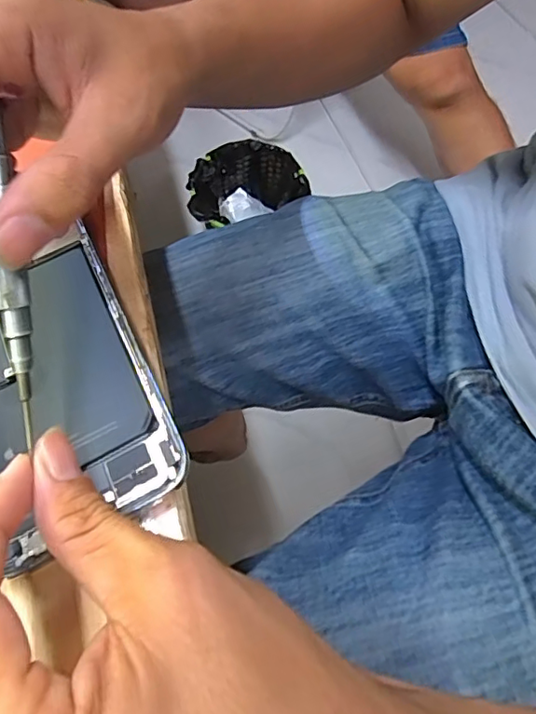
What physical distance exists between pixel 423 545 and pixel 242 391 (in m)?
0.148

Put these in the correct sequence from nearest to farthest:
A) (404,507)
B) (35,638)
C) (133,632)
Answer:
(133,632) < (35,638) < (404,507)

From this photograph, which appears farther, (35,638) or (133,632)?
(35,638)

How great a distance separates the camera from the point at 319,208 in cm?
40.6

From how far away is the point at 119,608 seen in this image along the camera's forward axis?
15.1 cm

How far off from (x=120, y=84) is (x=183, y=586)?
0.146 metres

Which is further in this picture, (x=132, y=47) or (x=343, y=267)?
(x=343, y=267)

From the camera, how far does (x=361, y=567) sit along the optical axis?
325 mm

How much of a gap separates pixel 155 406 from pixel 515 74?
1.250 metres

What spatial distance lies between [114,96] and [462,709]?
0.207 metres

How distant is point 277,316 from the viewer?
385mm

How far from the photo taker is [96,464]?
0.665 feet

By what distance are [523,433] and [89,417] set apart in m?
0.255

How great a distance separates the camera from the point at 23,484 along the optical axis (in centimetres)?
16.4

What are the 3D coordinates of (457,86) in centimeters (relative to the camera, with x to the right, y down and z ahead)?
(29.3, -42.4, 79.2)

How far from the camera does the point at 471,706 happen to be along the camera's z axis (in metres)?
0.190

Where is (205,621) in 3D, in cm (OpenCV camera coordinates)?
(-1.7, 6.1, 14.8)

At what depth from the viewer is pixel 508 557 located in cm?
32.1

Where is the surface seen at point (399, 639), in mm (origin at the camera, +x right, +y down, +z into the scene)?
(56, 122, 292)

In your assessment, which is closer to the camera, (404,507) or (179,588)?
(179,588)

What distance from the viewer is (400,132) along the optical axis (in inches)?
42.95

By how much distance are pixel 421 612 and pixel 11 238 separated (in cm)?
25.9

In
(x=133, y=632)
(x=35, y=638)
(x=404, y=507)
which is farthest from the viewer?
(x=404, y=507)
